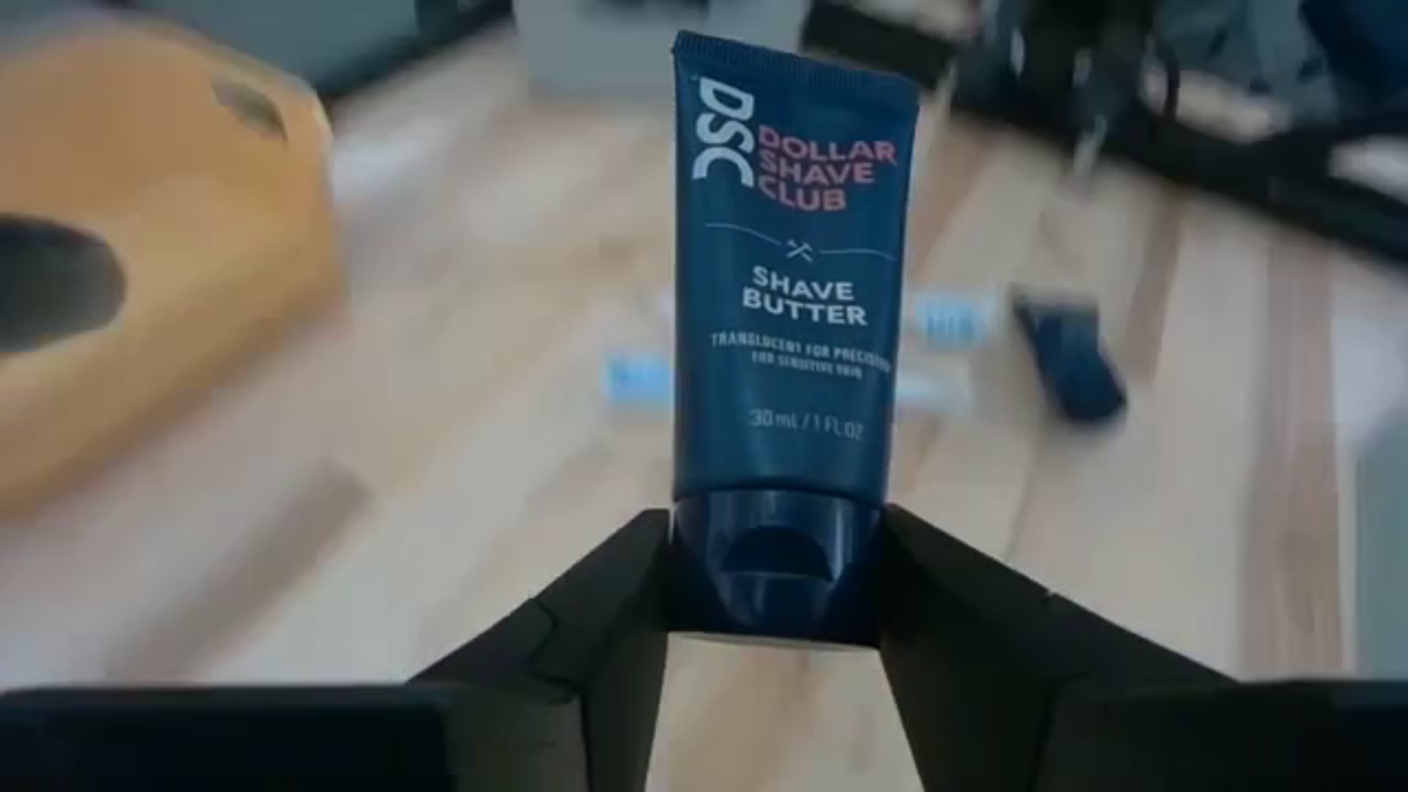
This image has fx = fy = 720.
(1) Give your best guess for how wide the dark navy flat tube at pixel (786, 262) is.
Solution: About 1.2 inches
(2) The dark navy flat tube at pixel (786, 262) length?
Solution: About 3.0 inches
